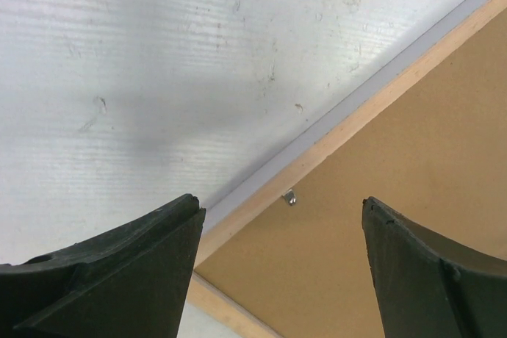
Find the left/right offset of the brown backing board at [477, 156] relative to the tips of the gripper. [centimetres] Best guess: 18 centimetres right.
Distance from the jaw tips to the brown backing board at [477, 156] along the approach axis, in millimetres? Still 119 millimetres.
